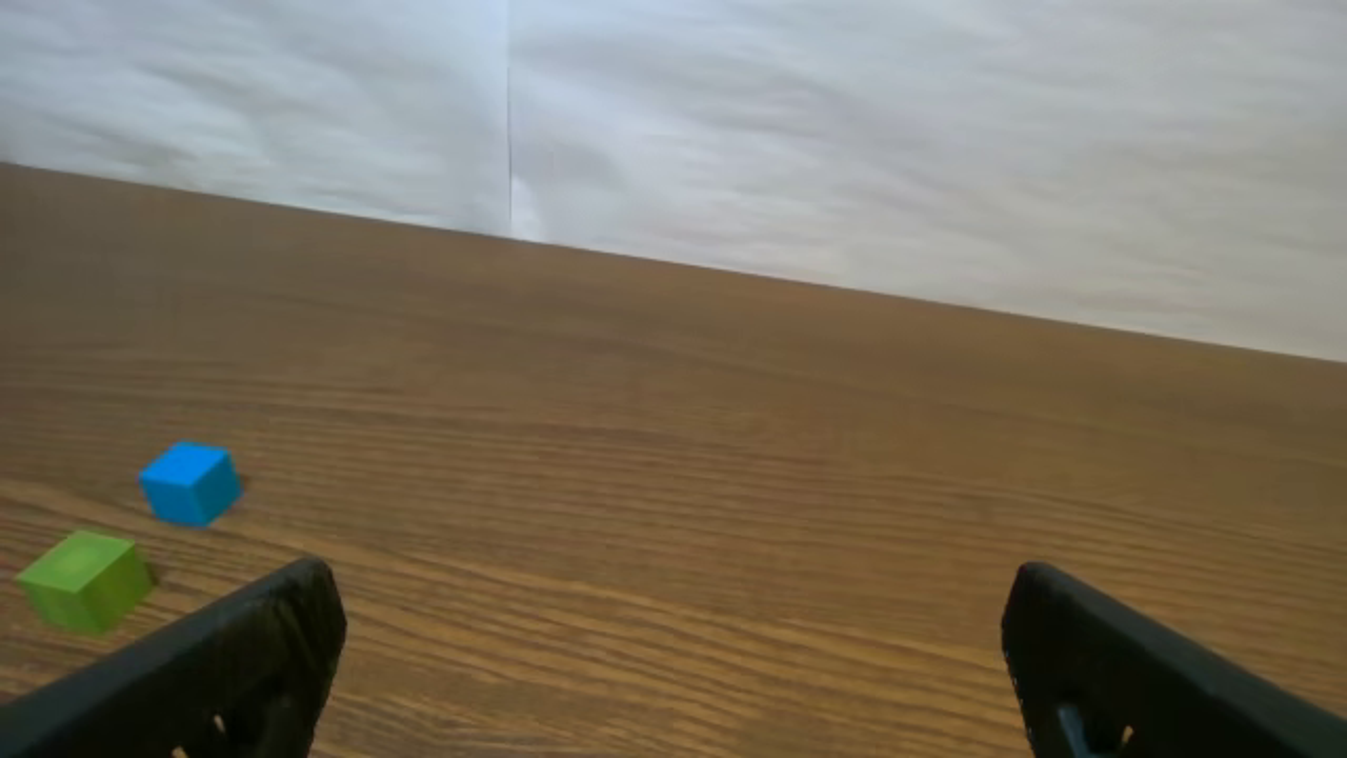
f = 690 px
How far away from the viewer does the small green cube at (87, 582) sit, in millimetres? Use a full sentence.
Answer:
Relative to the camera, the small green cube at (87, 582) sits at a depth of 259mm.
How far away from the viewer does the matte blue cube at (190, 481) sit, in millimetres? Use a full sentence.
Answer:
Relative to the camera, the matte blue cube at (190, 481) sits at a depth of 312mm.
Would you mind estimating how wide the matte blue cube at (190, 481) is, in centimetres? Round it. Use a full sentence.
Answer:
The real-world width of the matte blue cube at (190, 481) is close to 4cm.
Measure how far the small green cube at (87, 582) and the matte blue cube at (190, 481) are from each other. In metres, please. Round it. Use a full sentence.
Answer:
The distance of the small green cube at (87, 582) from the matte blue cube at (190, 481) is about 0.06m.
